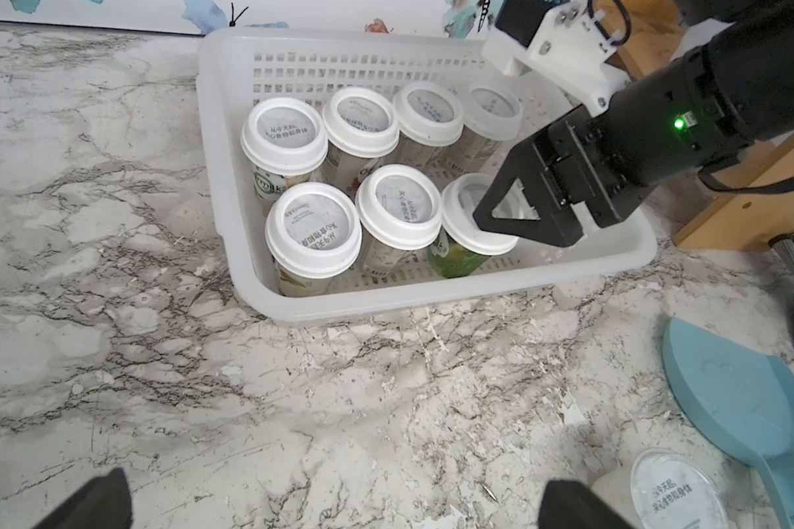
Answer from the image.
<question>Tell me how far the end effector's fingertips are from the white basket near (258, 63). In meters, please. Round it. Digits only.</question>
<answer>0.37</answer>
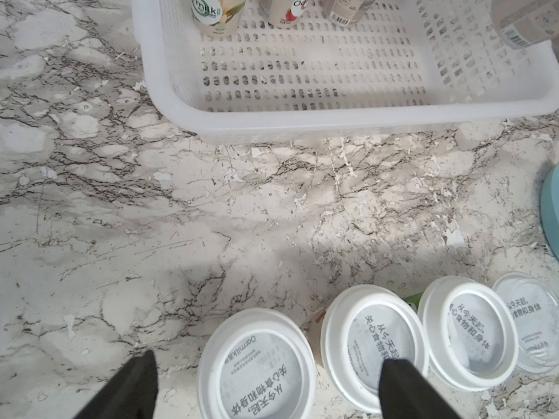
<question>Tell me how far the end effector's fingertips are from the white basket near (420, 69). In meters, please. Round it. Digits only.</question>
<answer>0.39</answer>
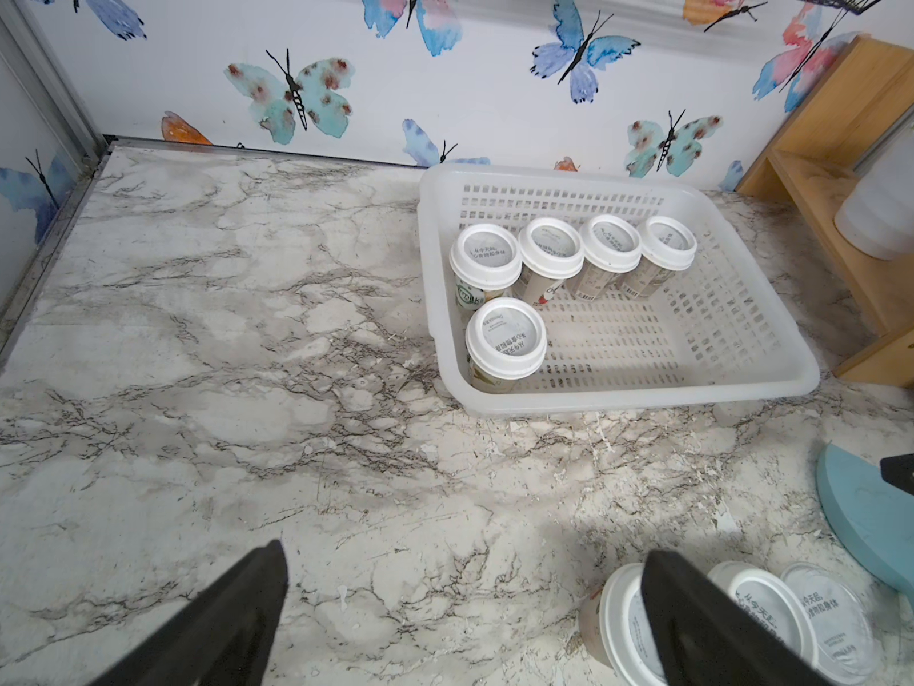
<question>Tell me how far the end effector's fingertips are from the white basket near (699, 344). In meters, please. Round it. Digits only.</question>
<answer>0.42</answer>
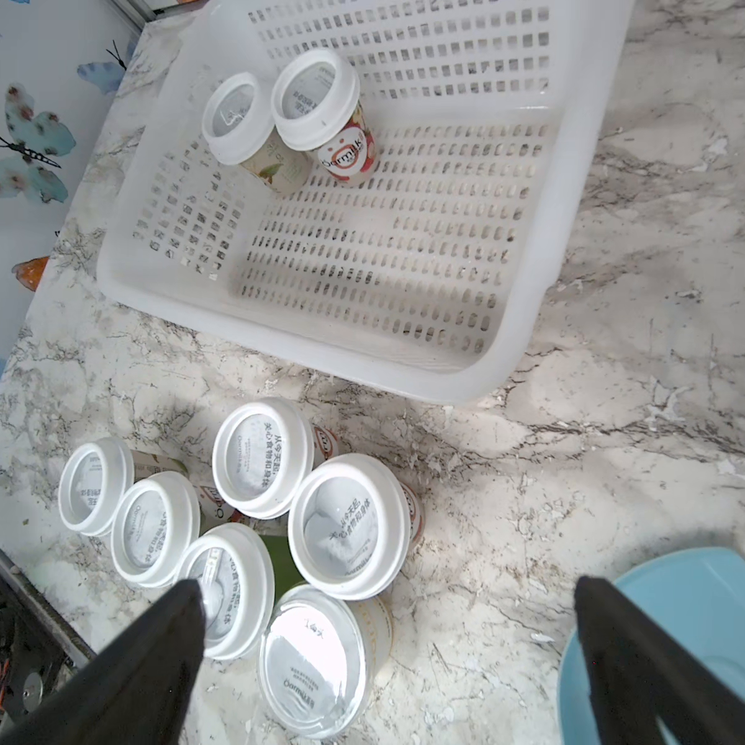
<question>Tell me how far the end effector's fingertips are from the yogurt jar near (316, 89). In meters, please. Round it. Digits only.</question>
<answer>0.34</answer>
